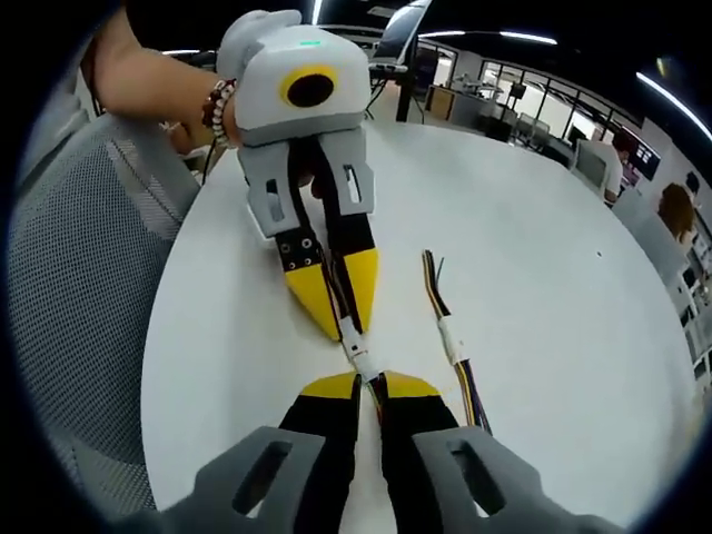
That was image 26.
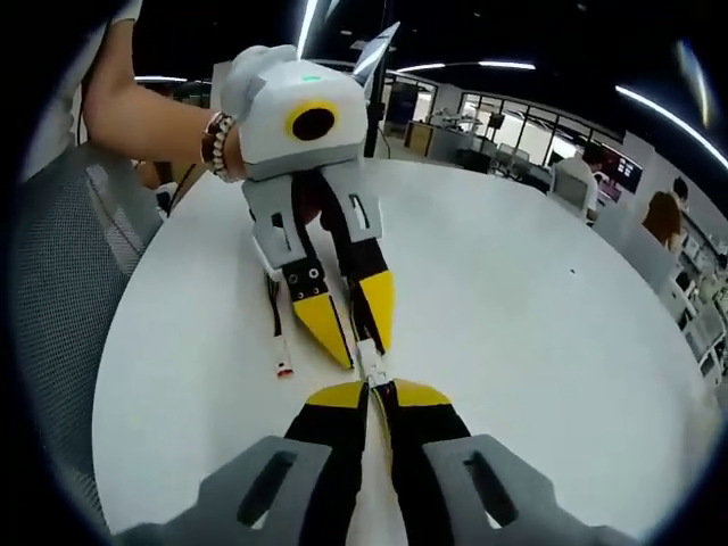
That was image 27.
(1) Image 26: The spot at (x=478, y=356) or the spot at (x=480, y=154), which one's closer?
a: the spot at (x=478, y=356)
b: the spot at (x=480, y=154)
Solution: a
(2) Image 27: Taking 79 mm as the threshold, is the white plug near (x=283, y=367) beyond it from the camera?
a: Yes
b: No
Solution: a
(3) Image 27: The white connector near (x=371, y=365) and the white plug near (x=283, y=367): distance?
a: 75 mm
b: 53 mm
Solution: b
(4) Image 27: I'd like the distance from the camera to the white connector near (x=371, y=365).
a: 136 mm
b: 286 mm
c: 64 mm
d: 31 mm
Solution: a
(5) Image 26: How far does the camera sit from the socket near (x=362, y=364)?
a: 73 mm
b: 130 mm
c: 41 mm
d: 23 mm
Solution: b
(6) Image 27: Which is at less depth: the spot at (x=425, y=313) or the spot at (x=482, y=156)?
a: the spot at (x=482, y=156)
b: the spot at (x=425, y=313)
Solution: b
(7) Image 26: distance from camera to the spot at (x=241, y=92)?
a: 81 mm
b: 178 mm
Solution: a
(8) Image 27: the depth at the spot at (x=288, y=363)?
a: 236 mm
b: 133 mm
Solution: b
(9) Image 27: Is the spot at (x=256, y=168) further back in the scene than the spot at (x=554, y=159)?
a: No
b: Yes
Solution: a
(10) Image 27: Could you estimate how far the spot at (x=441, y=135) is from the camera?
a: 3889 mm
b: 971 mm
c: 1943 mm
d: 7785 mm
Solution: a
